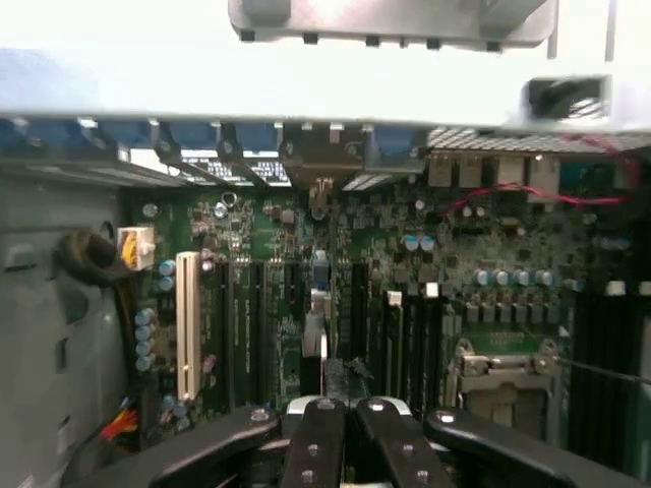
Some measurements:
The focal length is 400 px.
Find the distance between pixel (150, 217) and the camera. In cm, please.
23.8
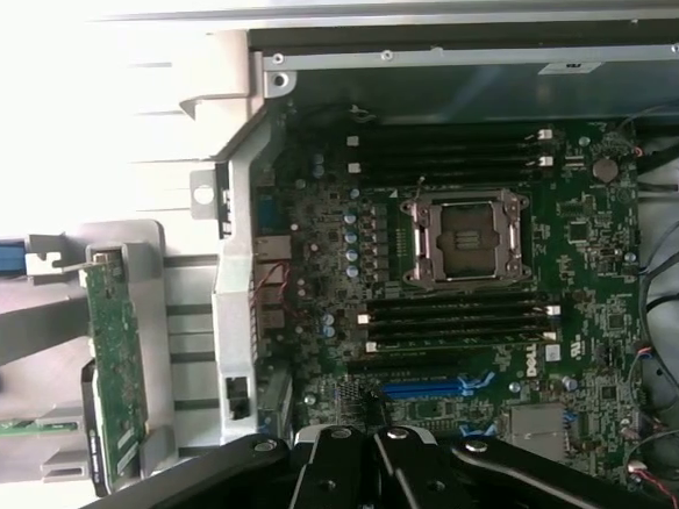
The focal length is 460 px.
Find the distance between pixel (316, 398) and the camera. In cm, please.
36.3
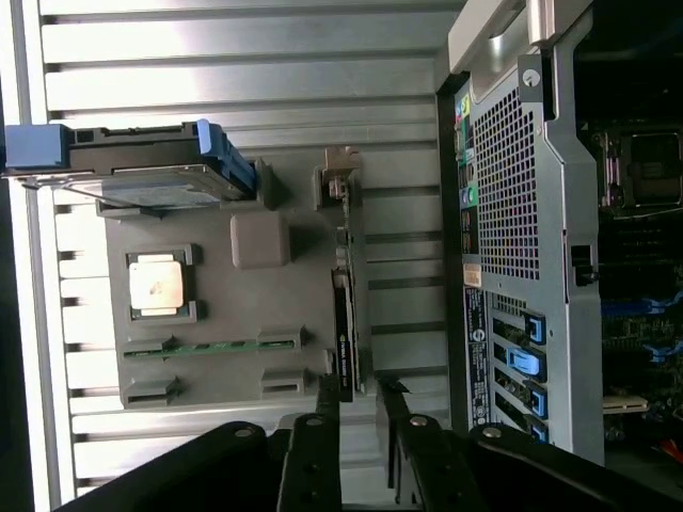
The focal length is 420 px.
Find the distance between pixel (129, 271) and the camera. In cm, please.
33.9
